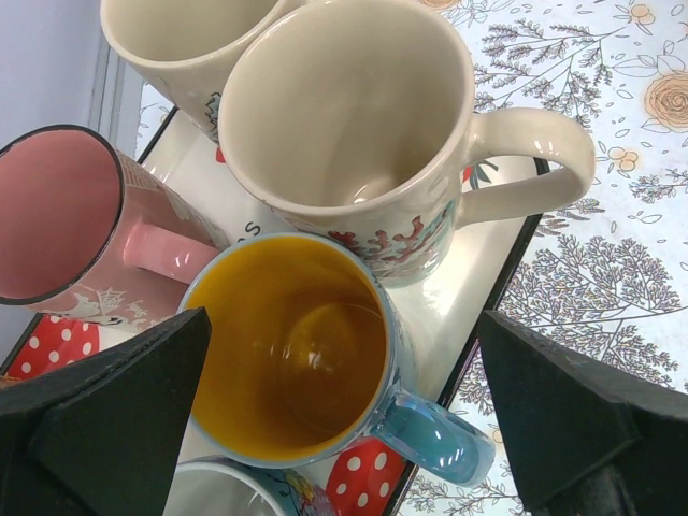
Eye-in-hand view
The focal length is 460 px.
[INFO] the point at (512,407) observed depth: 118 mm
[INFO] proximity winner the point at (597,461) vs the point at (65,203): The point at (597,461)
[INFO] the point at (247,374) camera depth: 225 mm
